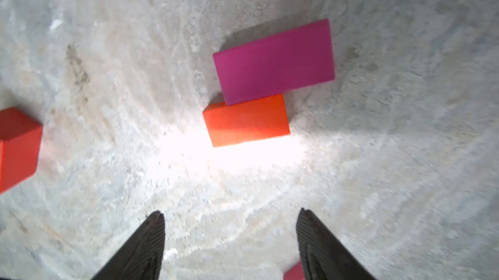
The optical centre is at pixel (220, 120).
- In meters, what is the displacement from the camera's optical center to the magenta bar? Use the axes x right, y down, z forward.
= (0.025, -0.029, 0.108)
